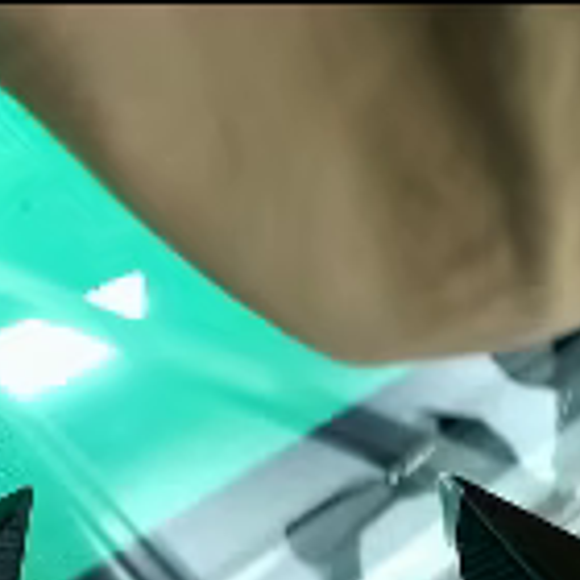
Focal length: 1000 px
In camera coordinates, the surface at (292, 536) has a depth of 32.8 cm.
From the lens, the surface at (171, 155) is about 21.1 cm away.
Going straight from the surface at (254, 292) to the surface at (89, 97) covers 8.0 cm.
The camera sees the surface at (101, 557) at a depth of 26.6 cm.
Comparing the surface at (89, 97) with the surface at (292, 308), the nearer to the camera is the surface at (89, 97).
